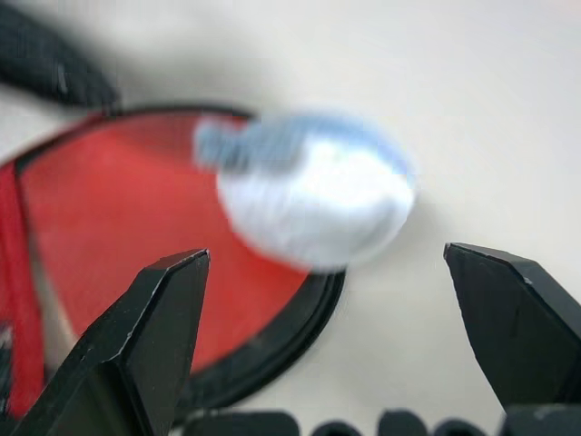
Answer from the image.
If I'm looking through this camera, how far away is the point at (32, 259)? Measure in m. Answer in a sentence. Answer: The point at (32, 259) sits 0.182 meters from the camera.
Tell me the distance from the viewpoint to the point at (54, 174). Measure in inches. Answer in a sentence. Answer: The point at (54, 174) appears at a camera distance of 8.0 inches.
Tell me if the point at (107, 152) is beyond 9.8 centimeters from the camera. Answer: Yes
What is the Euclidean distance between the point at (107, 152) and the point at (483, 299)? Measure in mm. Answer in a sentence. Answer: The vector from the point at (107, 152) to the point at (483, 299) has a length of 208 millimeters.
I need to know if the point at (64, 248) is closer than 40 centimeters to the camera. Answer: Yes
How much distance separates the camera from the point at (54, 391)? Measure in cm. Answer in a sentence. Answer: The point at (54, 391) appears at a camera distance of 5.4 centimeters.
